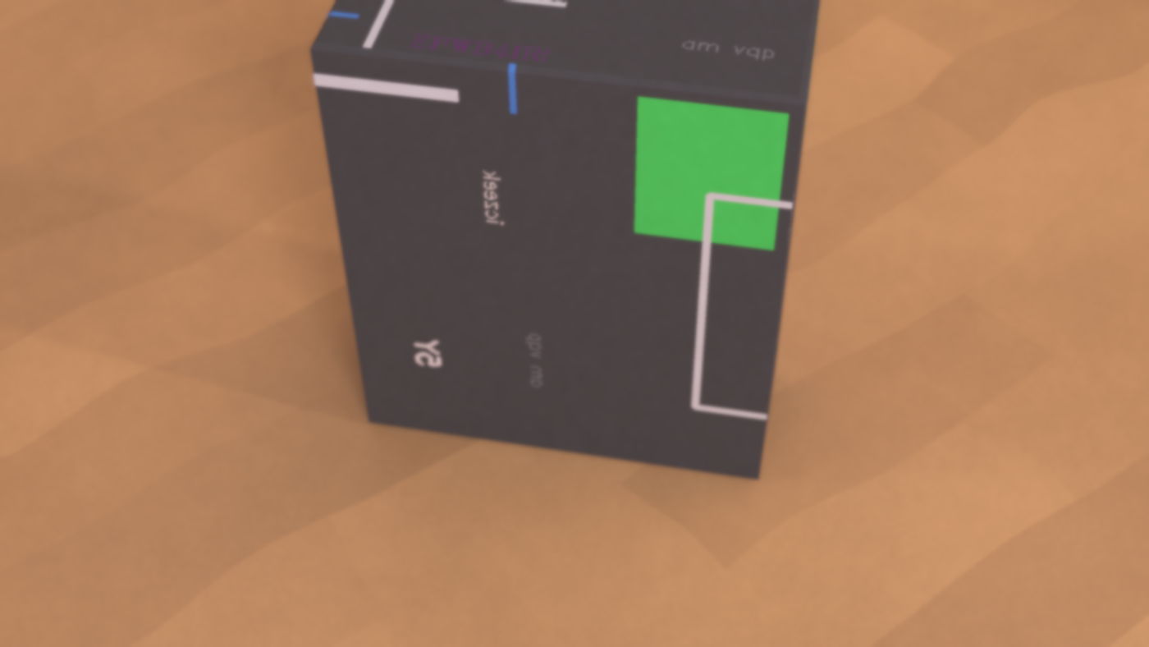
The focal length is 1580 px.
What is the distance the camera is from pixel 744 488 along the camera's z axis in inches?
10.39

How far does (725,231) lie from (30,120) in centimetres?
17.7

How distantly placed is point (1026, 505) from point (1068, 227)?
0.234 ft

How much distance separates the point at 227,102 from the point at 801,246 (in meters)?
0.127

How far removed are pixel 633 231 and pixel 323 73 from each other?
0.162 feet

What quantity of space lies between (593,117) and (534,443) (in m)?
0.073

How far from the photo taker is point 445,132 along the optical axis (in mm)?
223

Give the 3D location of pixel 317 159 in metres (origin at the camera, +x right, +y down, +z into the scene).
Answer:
(-0.053, -0.034, 0.324)

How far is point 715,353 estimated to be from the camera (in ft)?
0.802

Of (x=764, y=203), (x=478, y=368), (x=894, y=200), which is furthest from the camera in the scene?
(x=894, y=200)

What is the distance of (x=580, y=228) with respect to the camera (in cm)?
23.1

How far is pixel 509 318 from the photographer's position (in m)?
0.248

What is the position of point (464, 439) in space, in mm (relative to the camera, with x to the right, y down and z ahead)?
(-19, 20, 272)

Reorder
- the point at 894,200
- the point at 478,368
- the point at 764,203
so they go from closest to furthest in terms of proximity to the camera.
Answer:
the point at 764,203
the point at 478,368
the point at 894,200

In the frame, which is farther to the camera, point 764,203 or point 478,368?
point 478,368

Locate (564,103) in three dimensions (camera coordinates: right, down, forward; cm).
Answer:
(-0.1, -3.0, 21.5)

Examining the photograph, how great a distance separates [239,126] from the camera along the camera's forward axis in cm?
33.2

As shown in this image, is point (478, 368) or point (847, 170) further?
point (847, 170)

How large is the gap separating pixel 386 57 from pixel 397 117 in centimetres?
1.0

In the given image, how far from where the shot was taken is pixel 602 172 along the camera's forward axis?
0.223 meters

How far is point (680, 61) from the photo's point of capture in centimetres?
21.3

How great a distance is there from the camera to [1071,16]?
1.171ft
